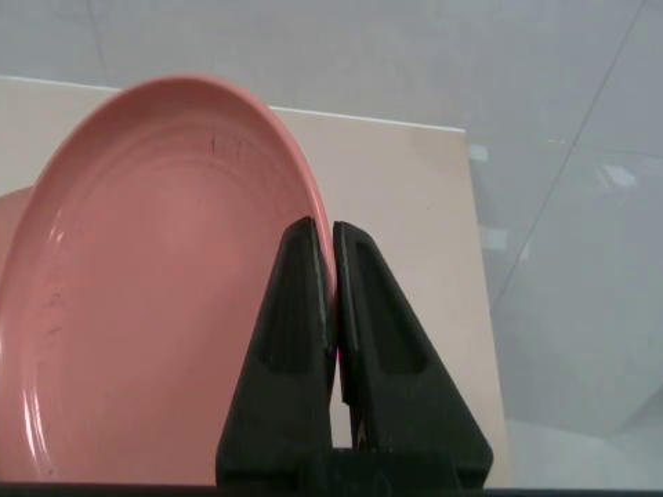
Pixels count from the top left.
1. How far from the camera would you say point column 613, row 192 is? Measure in mm.
790 mm
2. Work out how far point column 630, row 84 is from point column 352, row 366. Measure in mm.
760 mm
3. Can you tell if point column 630, row 84 is more than 900 mm away from the camera? (Y/N)
N
4. Point column 546, row 64 vs point column 116, row 348, which is nearer the lens?
point column 116, row 348
5. Along the viewing direction, how far away is point column 352, row 366? Measure in mm.
85 mm
